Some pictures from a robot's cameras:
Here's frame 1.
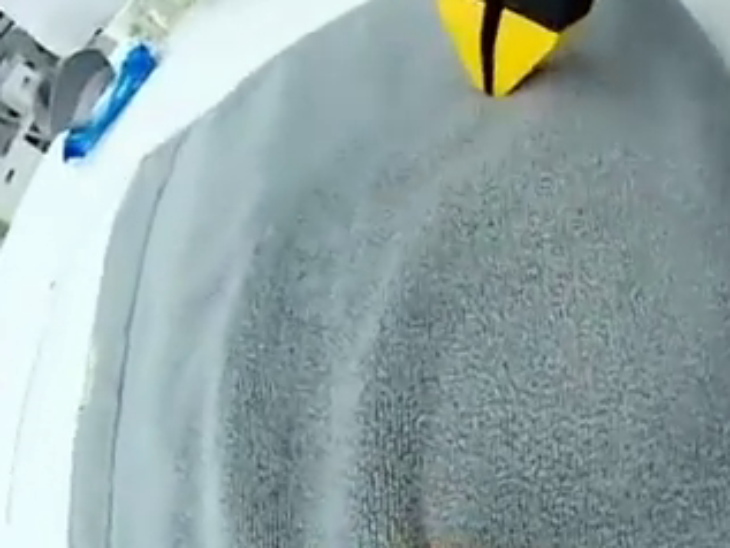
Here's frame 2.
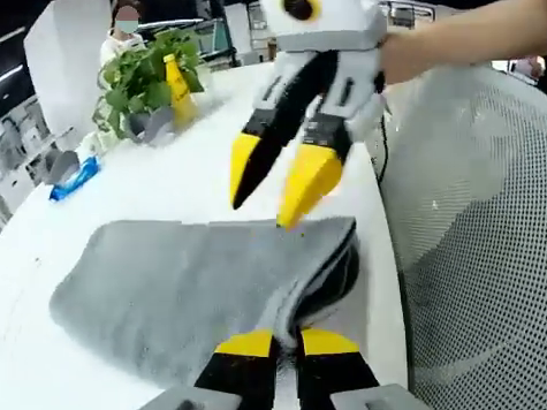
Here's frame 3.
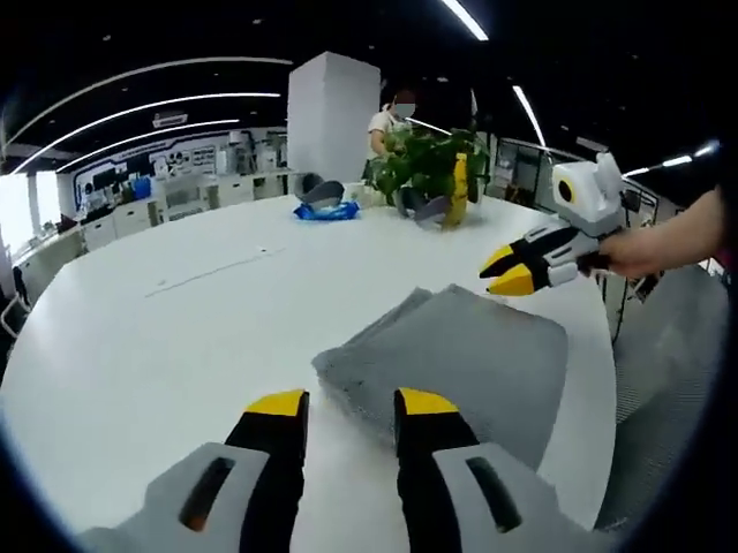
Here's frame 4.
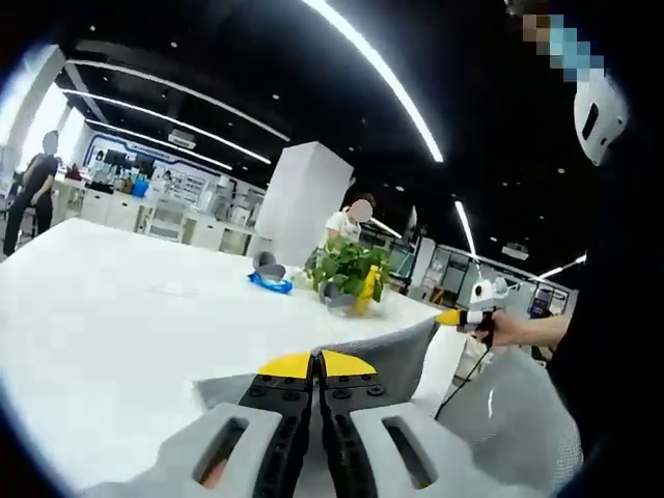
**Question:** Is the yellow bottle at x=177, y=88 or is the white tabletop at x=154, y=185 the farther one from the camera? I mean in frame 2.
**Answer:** the yellow bottle

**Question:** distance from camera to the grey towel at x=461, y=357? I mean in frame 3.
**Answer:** 18 cm

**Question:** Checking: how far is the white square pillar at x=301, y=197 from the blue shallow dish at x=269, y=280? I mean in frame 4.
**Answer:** 290 cm

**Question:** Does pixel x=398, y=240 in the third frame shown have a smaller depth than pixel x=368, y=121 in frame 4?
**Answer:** yes

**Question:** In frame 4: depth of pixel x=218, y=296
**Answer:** 56 cm

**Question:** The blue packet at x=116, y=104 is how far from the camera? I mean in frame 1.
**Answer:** 53 cm

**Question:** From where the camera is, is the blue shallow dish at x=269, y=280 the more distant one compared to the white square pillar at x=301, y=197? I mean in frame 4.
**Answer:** no

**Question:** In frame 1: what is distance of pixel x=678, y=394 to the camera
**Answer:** 9 cm

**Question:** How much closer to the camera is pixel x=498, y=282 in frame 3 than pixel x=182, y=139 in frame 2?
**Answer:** 33 cm

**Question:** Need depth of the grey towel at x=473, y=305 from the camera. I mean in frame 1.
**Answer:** 14 cm

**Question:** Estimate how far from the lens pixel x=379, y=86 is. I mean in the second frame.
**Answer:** 14 cm

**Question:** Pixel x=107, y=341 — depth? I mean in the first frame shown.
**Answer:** 26 cm

